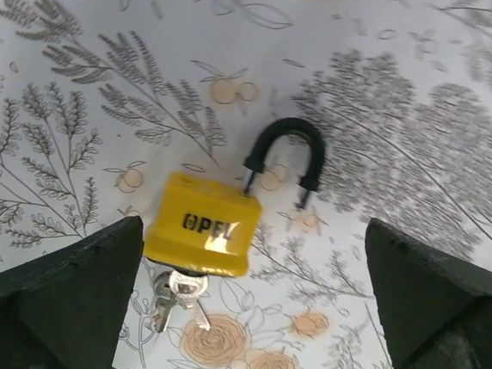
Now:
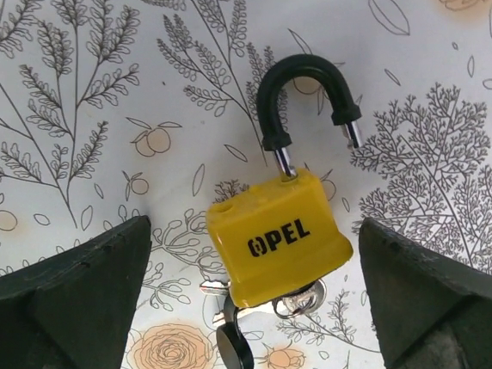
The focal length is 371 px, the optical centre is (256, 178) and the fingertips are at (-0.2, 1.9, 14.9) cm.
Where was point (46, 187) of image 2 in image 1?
[70, 237]
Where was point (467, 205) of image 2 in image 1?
[416, 143]
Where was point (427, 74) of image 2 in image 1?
[322, 49]
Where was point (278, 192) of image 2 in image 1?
[229, 196]
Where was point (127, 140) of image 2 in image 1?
[111, 185]
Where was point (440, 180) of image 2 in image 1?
[379, 131]
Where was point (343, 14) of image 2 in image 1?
[229, 31]
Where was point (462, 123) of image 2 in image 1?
[375, 76]
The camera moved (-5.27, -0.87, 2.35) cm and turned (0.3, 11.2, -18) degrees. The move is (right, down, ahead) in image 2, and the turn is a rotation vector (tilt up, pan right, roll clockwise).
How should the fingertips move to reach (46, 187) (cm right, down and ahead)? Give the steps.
In image 1: (70, 237)
Lens distortion: small
Without the rotation = (70, 237) rotated by (-0.3, -11.2, 18) degrees = (-42, 166)
Parallax in x = -42 - 46 = -88 px
Pixels from centre = -42 - 256 = -298 px
Depth = (focal length * move right - pixels from centre * move ahead) / parallax = (371 * (-5.27) - (-298) * 2.35) / (-88) = (-1955.17 - (-700.3)) / (-88) = -1254.87 / (-88) = 14.3 cm
Right of the camera = (x - centre x) * depth / focal length = (46 - 256) * 14.3 / 371 = -8.1 cm
Down from the camera = (y - centre y) * depth / focal length = (187 - 178) * 14.3 / 371 = 0.3 cm
From the fingertips = (right, down, depth) - fingertips = (-8.1, 0.3, 14.3) - (-0.2, 1.9, 14.9) = (-7.9, -1.6, -0.6) cm
Between the fingers? no
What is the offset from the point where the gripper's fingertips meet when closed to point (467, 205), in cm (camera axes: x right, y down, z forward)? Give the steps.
In image 1: (416, 143)
Lens distortion: small
Without the rotation = (416, 143) rotated by (-0.3, -11.2, 18) degrees = (339, 184)
Parallax in x = 339 - 467 = -128 px
Pixels from centre = 339 - 256 = 83 px
Depth = (focal length * move right - pixels from centre * move ahead) / parallax = (371 * (-5.27) - 83 * 2.35) / (-128) = (-1955.17 - 195.05) / (-128) = -2150.22 / (-128) = 16.8 cm
Right of the camera = (x - centre x) * depth / focal length = (467 - 256) * 16.8 / 371 = 9.6 cm
Down from the camera = (y - centre y) * depth / focal length = (205 - 178) * 16.8 / 371 = 1.2 cm
From the fingertips = (right, down, depth) - fingertips = (9.6, 1.2, 16.8) - (-0.2, 1.9, 14.9) = (9.8, -0.7, 1.9) cm
Between the fingers? no
